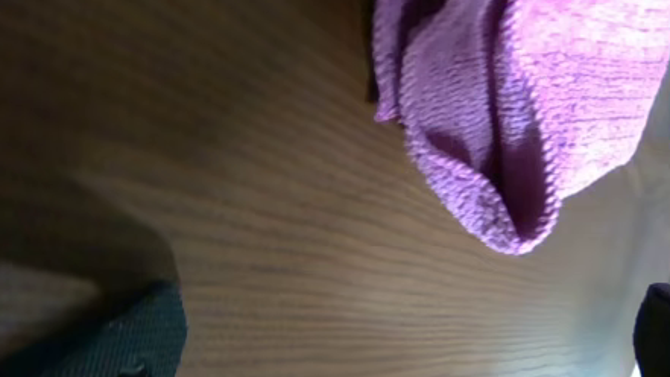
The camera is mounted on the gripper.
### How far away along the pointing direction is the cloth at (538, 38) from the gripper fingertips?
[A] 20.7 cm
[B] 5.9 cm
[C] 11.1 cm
[B]

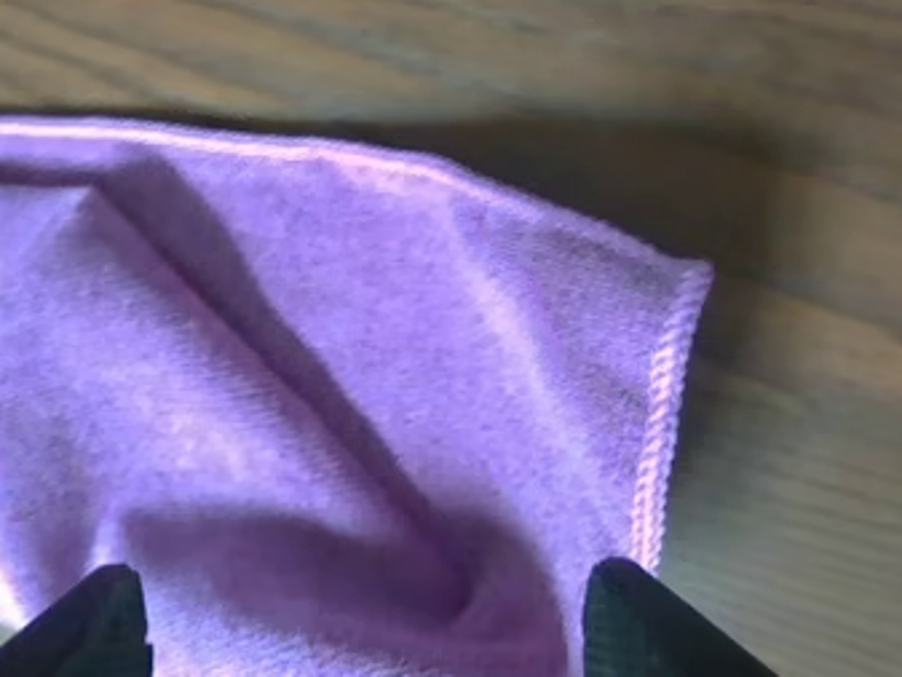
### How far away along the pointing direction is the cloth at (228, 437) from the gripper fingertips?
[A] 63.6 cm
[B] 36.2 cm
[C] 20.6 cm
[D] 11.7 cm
[D]

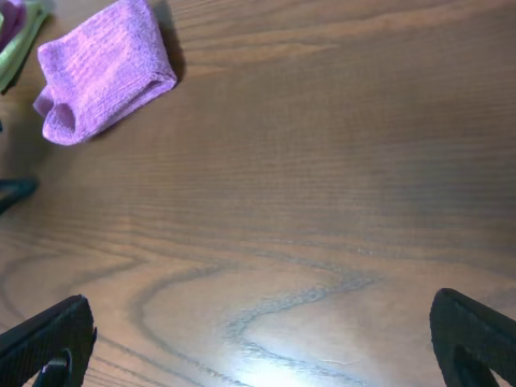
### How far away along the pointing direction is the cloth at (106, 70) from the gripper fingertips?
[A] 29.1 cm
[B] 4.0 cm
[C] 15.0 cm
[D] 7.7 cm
[A]

